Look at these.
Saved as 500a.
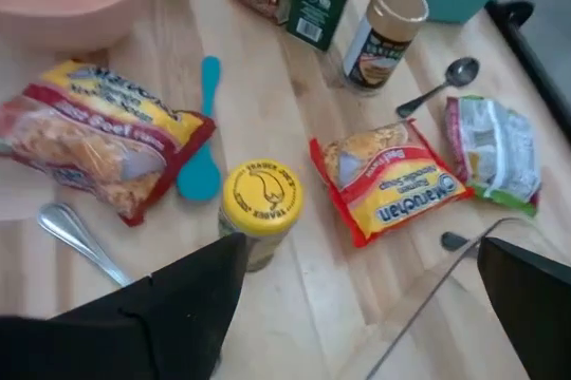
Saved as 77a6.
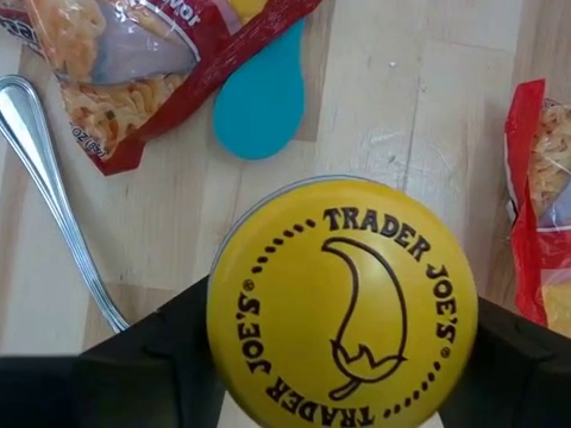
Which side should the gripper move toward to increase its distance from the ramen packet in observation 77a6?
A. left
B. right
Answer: B
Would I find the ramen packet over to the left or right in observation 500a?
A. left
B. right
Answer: A
